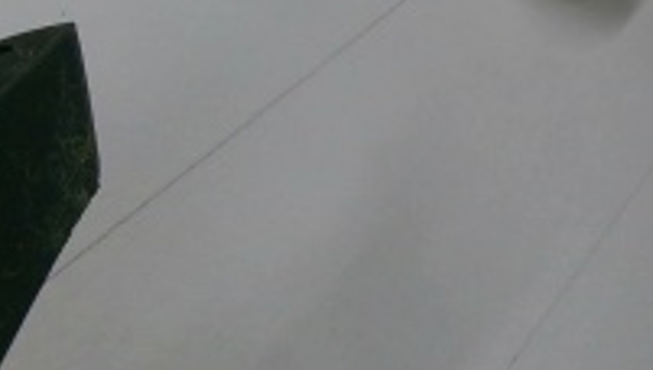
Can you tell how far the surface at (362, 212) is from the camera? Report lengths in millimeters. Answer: about 183 mm
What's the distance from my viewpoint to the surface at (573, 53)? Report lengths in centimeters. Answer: about 21.9 cm
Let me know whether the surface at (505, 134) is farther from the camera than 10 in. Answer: no
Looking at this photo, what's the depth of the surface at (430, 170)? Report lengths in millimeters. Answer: about 191 mm
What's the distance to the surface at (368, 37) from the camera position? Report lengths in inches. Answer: about 8.5 in
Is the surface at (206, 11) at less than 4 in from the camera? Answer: no
